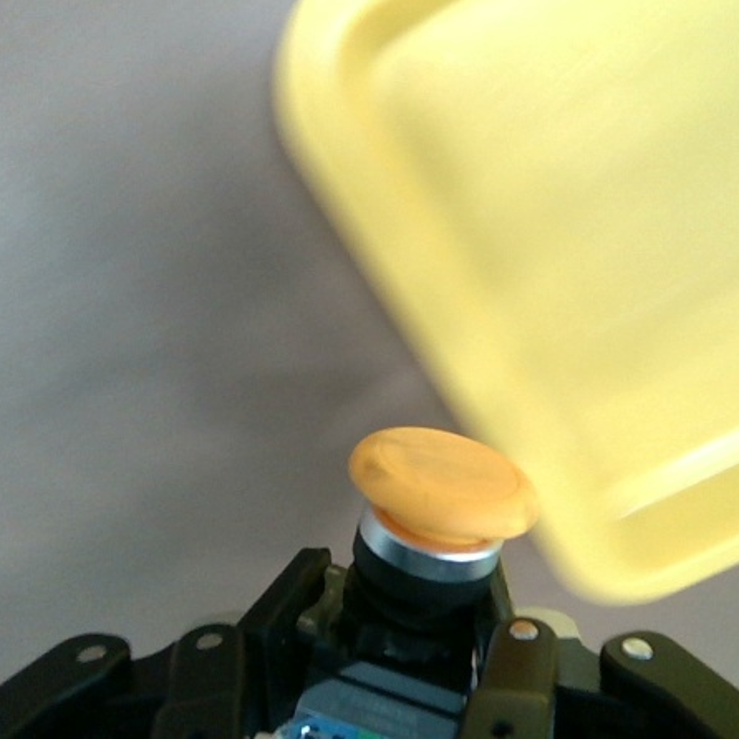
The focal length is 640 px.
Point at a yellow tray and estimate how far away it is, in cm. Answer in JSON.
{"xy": [642, 184], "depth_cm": 22.3}
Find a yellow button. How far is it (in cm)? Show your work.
Location: (443, 486)
Opposite edges: (351, 473), (537, 504)
Size in pixels = √((537 - 351)² + (504 - 473)²) = 189 px
True size ≈ 3.8 cm
Distance from the camera = focal length · true size / size in pixels = 640 · 3.8 / 189 = 12.9 cm
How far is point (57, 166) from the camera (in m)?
0.201
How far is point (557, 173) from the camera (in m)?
0.218
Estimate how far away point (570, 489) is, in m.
0.258
